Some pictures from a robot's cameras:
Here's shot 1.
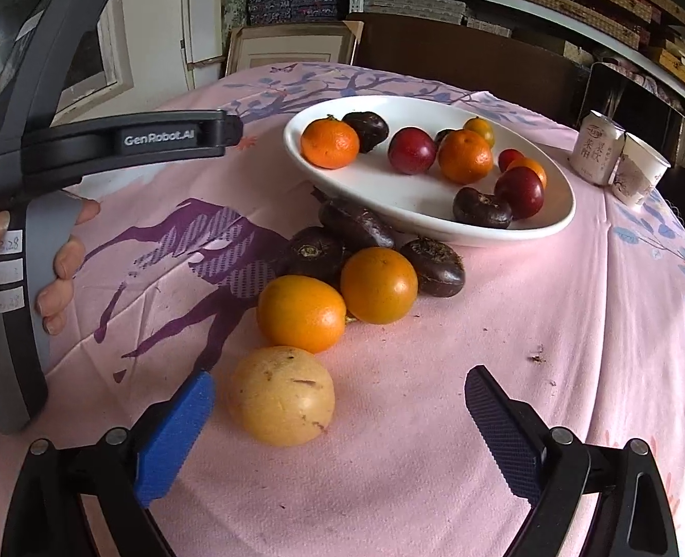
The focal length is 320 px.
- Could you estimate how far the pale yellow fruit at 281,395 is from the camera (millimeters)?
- 103mm.
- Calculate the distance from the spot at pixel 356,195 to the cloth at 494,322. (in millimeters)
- 106mm.
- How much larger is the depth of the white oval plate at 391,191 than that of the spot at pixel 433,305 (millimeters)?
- 58mm.
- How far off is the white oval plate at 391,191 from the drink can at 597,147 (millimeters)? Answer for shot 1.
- 301mm.
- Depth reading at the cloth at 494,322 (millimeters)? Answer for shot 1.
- 164mm.
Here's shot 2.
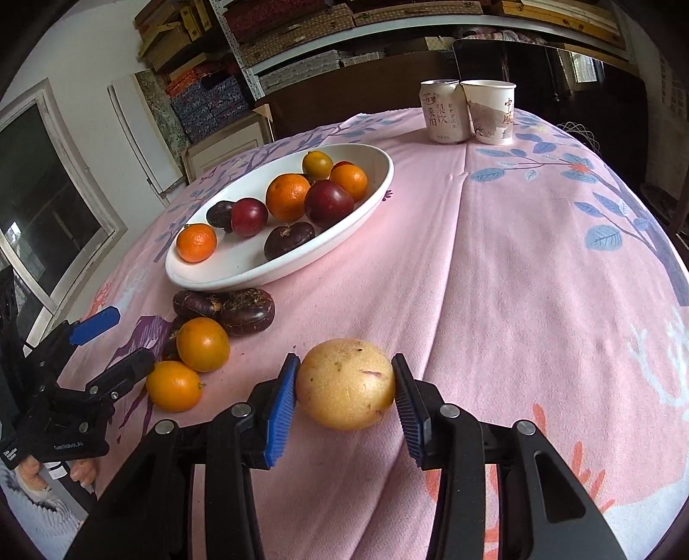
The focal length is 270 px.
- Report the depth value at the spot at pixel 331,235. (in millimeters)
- 167mm.
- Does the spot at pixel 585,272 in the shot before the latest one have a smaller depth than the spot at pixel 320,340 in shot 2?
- No.
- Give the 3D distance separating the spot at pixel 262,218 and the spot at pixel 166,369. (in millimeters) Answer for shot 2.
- 163mm.
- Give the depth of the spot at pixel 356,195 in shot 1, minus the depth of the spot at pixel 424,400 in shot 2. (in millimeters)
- 90mm.
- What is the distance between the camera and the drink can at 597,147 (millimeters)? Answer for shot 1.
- 274mm.
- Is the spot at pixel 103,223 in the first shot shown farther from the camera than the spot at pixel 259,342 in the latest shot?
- Yes.
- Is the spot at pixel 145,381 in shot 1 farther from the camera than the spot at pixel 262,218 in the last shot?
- No.
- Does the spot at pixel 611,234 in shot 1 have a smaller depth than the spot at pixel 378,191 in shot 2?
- No.
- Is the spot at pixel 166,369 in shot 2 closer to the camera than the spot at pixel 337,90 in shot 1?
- Yes.
